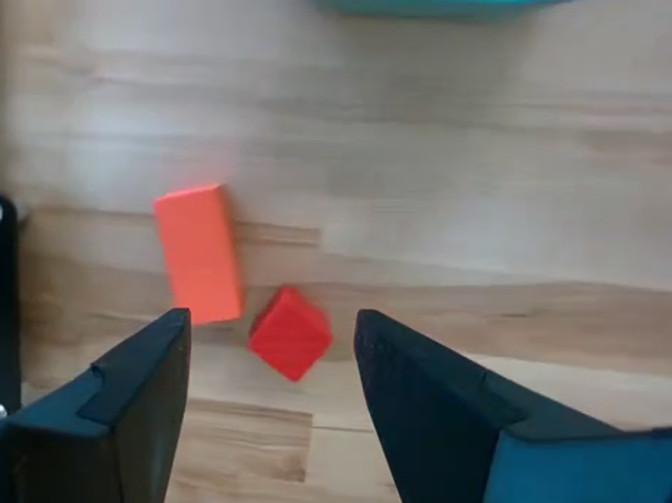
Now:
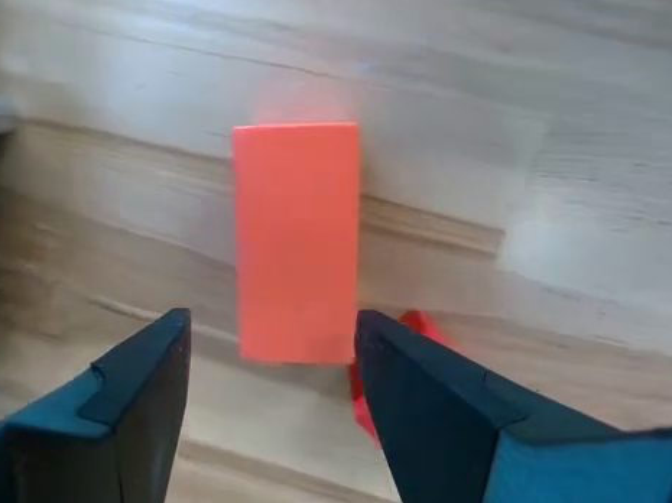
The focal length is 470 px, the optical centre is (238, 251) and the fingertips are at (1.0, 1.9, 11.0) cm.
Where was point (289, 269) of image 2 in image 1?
[194, 268]
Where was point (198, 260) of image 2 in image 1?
[149, 277]
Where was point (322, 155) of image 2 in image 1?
[200, 206]
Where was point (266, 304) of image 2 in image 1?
[186, 289]
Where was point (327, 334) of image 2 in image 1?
[221, 300]
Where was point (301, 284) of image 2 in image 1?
[202, 275]
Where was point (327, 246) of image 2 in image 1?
[211, 253]
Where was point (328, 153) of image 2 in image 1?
[203, 205]
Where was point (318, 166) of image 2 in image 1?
[199, 213]
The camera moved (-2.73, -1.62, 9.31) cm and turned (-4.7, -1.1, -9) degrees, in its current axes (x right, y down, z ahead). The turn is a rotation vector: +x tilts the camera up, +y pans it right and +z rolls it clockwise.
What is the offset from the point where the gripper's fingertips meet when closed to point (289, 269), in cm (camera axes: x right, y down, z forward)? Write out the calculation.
In image 1: (194, 268)
Lens distortion: small
Without the rotation = (194, 268) rotated by (4.7, 1.1, 9) degrees = (204, 223)
Shift in x = 204 - 289 = -85 px
Pixels from centre = 204 - 238 = -34 px
Depth = (focal length * move right - pixels from centre * move ahead) / shift = (470 * (-2.73) - (-34) * 9.31) / (-85) = (-1283.1 - (-316.54)) / (-85) = -966.56 / (-85) = 11.4 cm
Right of the camera = (x - centre x) * depth / focal length = (289 - 238) * 11.4 / 470 = 1.2 cm
Down from the camera = (y - centre y) * depth / focal length = (269 - 251) * 11.4 / 470 = 0.4 cm
From the fingertips = (right, down, depth) - fingertips = (1.2, 0.4, 11.4) - (1.0, 1.9, 11.0) = (0.2, -1.5, 0.4) cm
Between the fingers? maybe
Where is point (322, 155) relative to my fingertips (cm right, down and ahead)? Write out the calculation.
In image 1: (200, 206)
Lens distortion: small
Without the rotation = (200, 206) rotated by (4.7, 1.1, 9) degrees = (219, 162)
Shift in x = 219 - 322 = -103 px
Pixels from centre = 219 - 238 = -19 px
Depth = (focal length * move right - pixels from centre * move ahead) / shift = (470 * (-2.73) - (-19) * 9.31) / (-103) = (-1283.1 - (-176.89)) / (-103) = -1106.21 / (-103) = 10.7 cm
Right of the camera = (x - centre x) * depth / focal length = (322 - 238) * 10.7 / 470 = 1.9 cm
Down from the camera = (y - centre y) * depth / focal length = (155 - 251) * 10.7 / 470 = -2.2 cm
From the fingertips = (right, down, depth) - fingertips = (1.9, -2.2, 10.7) - (1.0, 1.9, 11.0) = (0.9, -4.1, -0.3) cm
Between the fingers? no
